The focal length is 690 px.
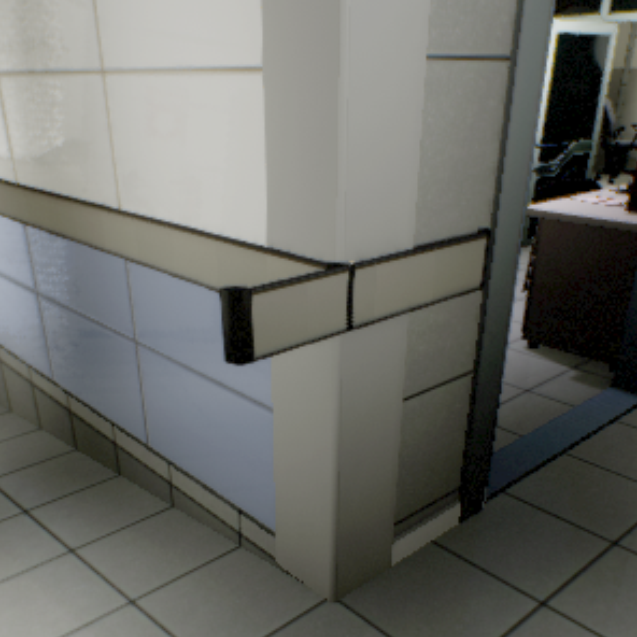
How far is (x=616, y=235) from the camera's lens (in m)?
3.99

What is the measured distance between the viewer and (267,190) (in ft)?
6.57

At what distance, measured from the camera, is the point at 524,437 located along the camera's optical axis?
329 cm

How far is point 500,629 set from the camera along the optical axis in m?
2.10

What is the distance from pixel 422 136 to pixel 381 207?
0.80 ft

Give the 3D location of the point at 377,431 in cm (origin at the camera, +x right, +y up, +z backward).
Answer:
(18, -37, -214)

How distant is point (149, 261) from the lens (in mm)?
2531

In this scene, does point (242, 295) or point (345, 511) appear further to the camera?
point (345, 511)

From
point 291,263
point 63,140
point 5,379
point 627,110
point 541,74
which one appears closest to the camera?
point 291,263

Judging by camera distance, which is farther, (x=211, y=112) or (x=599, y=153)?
(x=599, y=153)

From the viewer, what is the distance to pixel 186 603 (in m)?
2.25

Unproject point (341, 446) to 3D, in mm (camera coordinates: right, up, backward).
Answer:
(66, -395, -2030)

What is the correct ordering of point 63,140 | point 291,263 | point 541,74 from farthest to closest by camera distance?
point 63,140, point 541,74, point 291,263

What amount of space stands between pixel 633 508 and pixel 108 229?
7.79ft

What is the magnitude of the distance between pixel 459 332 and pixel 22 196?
2.14m

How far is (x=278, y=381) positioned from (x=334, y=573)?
0.66 meters

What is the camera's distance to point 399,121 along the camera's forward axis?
6.18ft

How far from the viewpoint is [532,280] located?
4409mm

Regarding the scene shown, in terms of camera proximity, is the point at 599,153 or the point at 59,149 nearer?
the point at 59,149

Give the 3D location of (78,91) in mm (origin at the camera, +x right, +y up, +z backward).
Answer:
(-912, 826, -2751)

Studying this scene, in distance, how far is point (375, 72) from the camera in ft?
5.86

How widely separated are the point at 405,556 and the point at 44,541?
1.50m

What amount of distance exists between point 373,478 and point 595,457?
4.88ft
